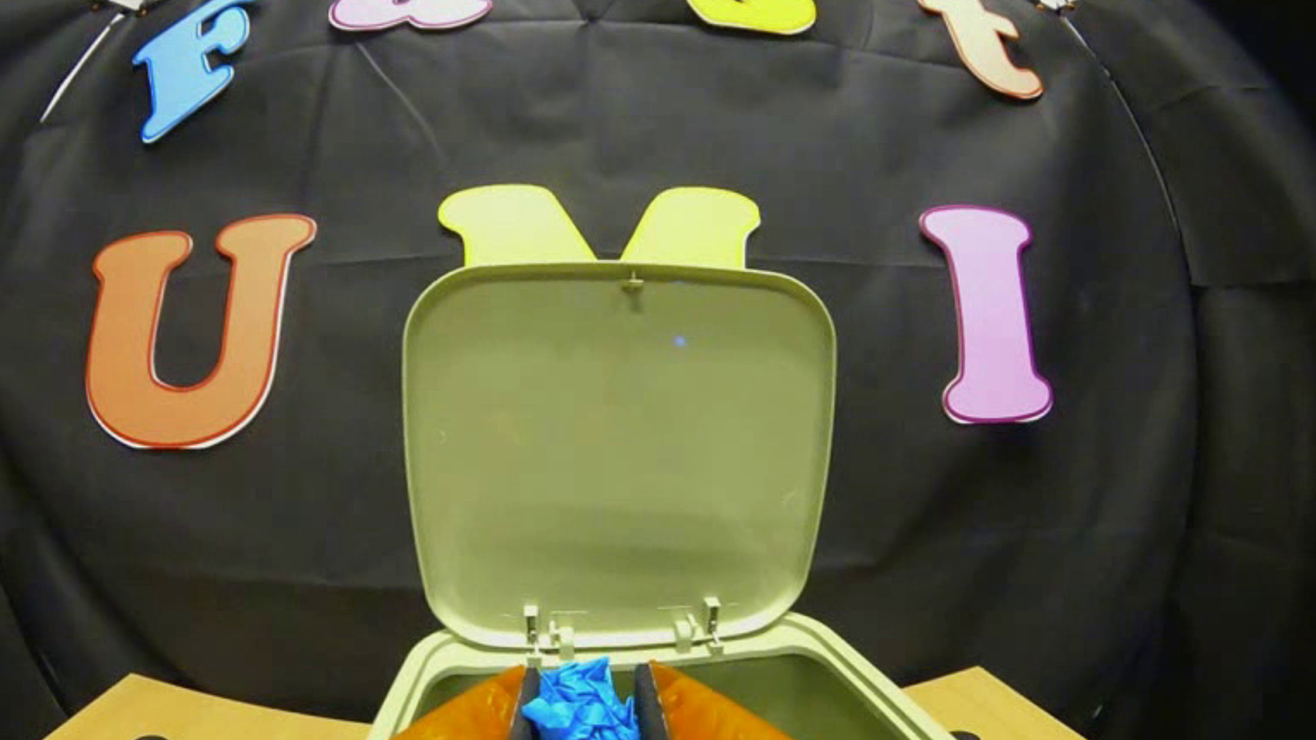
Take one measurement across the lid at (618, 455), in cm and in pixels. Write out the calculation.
Real size ≈ 18.2 cm
Edge pixels: (406, 455), (828, 455)
Size in pixels = 828 - 406 = 422 px
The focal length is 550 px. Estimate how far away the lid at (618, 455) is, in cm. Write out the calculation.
Distance = focal length · real size / size in pixels = 550 · 18.2 / 422 = 23.7 cm
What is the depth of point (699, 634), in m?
0.235
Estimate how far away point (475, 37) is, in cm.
48.4
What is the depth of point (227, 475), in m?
0.465
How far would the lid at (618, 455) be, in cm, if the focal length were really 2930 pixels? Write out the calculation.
Distance = focal length · real size / size in pixels = 2930 · 18.2 / 422 = 126.4 cm
